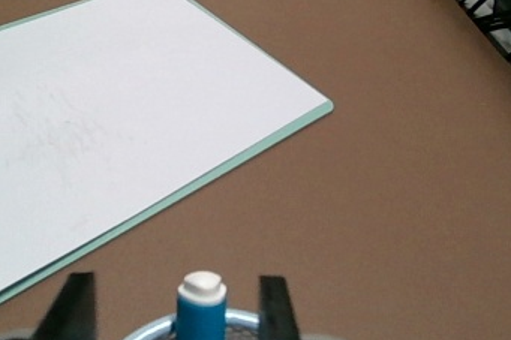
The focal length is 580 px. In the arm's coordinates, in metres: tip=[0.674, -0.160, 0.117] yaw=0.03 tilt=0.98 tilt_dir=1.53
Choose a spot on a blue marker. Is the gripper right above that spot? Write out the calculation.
Blue marker: pixel (203, 292)
Going straight down, the gripper lands at: (177, 331)
Gap right in the image ≈ 0.006 m
Gap up in the image ≈ 0.008 m
Image right, in the arm's axes = (cos(yaw), sin(yaw)) = (cos(0.03), sin(0.03)) = (1.000, 0.030)
Image up, in the arm's axes = (-sin(yaw), cos(yaw)) = (-0.030, 1.000)
Move = gap right × image right + gap up × image up = 0.006 × (1.000, 0.030) + 0.008 × (-0.030, 1.000) = (0.006, 0.008) m
Goal = tip + move = (0.674, -0.160) + (0.006, 0.008) = (0.680, -0.152) m
Length of the move = √(0.006² + 0.008²) = 0.010 m
Lined up (within 0.02 m)? 0.010 < 0.02, so yes
